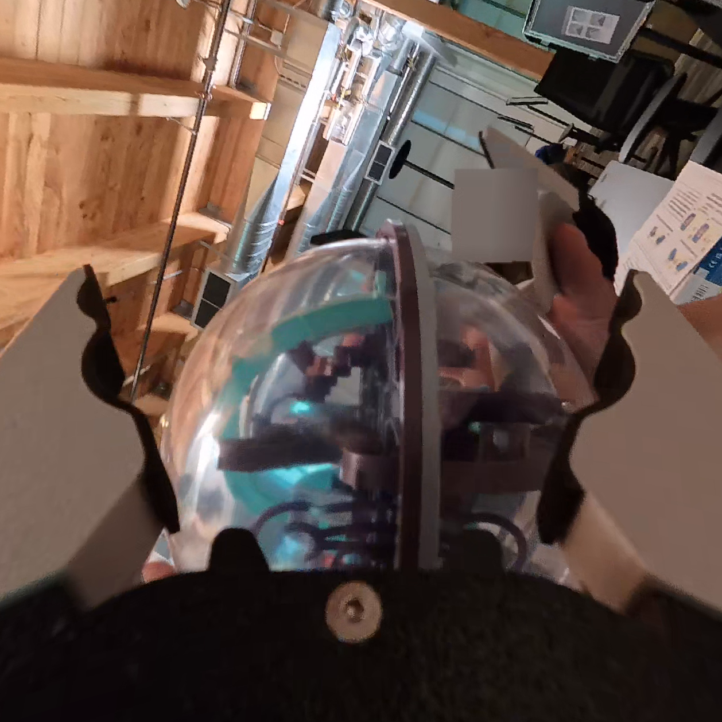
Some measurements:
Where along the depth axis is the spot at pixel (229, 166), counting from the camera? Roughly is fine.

In camera coordinates, the spot at pixel (229, 166) has a depth of 4.3 m.

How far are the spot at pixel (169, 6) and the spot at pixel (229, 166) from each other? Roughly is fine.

Taking depth into account, the spot at pixel (169, 6) and the spot at pixel (229, 166) are 1.6 m apart.

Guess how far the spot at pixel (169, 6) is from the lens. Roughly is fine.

Relative to the camera, the spot at pixel (169, 6) sits at a depth of 2.7 m.

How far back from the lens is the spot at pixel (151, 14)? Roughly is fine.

The camera depth at the spot at pixel (151, 14) is 2.7 m.

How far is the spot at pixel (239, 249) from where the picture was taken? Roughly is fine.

The z-distance from the camera to the spot at pixel (239, 249) is 4.0 m.

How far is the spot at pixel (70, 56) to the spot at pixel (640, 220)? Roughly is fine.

The distance from the spot at pixel (70, 56) to the spot at pixel (640, 220) is 3.0 m.

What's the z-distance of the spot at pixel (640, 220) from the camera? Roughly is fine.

Seen from the camera, the spot at pixel (640, 220) lies at a depth of 1.0 m.

